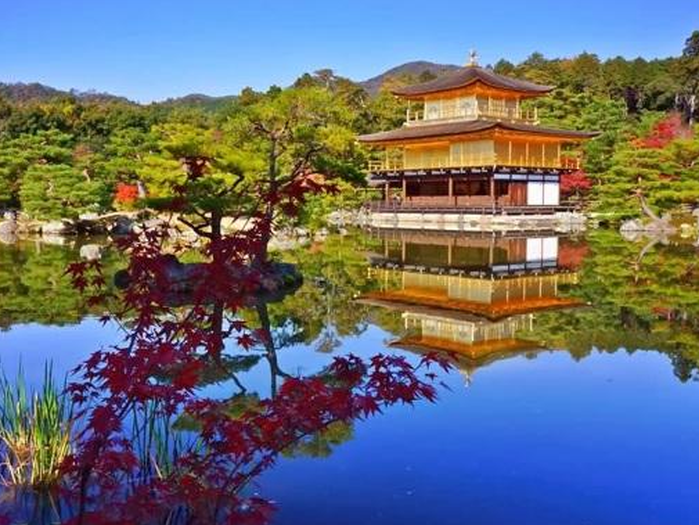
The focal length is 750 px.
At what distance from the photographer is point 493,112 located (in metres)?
36.7

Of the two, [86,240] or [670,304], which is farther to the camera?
[86,240]

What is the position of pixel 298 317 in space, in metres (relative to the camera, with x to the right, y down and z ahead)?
(-0.87, 0.93, 12.71)

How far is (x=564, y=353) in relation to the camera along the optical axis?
10363 millimetres

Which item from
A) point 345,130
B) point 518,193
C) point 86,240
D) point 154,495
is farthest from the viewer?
point 518,193

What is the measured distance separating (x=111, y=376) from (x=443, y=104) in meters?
35.8

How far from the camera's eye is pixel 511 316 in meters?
13.1

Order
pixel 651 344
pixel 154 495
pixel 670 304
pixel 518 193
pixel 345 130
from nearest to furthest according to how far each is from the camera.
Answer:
pixel 154 495, pixel 651 344, pixel 670 304, pixel 345 130, pixel 518 193

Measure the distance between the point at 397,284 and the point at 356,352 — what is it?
6711mm

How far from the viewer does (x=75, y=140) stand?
4921 cm

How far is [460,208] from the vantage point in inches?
1332

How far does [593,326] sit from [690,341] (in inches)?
60.8

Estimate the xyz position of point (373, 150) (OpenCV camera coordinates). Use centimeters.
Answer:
(132, -637, 4300)

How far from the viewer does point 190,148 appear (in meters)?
15.3

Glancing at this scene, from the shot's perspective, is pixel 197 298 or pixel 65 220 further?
pixel 65 220

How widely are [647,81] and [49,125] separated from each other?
4469 centimetres

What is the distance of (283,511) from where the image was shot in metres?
5.12

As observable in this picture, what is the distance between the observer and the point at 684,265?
1935 cm

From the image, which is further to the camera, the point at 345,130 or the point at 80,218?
the point at 80,218

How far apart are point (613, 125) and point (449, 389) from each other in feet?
117

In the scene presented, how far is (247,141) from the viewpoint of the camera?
17.9 metres

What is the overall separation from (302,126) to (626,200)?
20.2m

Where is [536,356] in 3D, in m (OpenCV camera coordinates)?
(2.47, 1.25, 10.18)
